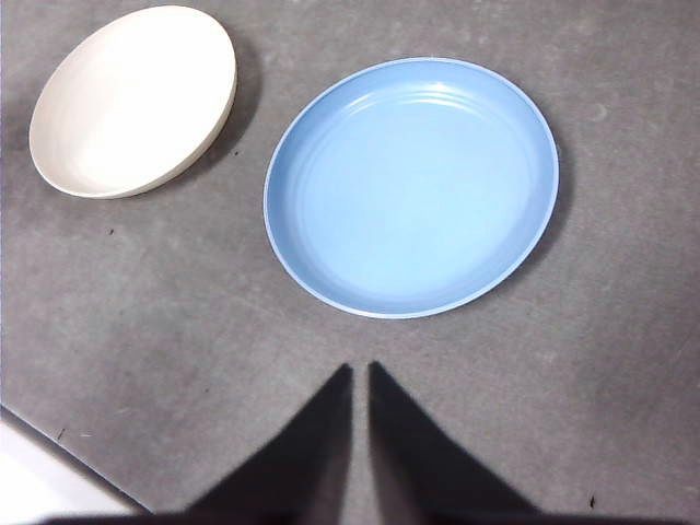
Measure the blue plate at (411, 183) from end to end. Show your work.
Real size: about 19.6 cm
Endpoints: (265, 188), (556, 188)
Size in the image = 556 - 265 = 291 px
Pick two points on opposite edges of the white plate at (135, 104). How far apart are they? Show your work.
Real size: about 19.4 cm
Endpoints: (54, 185), (217, 22)
Size in the image = sqrt((217 - 54)^2 + (185 - 22)^2) = 231 px
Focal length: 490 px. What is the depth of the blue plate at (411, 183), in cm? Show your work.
Distance = focal length * real size / size in the image = 490 * 19.6 / 291 = 33.0 cm
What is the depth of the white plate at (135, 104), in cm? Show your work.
Distance = focal length * real size / size in the image = 490 * 19.4 / 231 = 41.2 cm
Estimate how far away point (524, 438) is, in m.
0.282
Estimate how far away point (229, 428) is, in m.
0.324
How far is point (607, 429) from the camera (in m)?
0.274
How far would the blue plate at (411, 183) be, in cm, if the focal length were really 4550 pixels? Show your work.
Distance = focal length * real size / size in the image = 4550 * 19.6 / 291 = 306.5 cm
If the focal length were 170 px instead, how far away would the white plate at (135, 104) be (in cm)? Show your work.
Distance = focal length * real size / size in the image = 170 * 19.4 / 231 = 14.3 cm
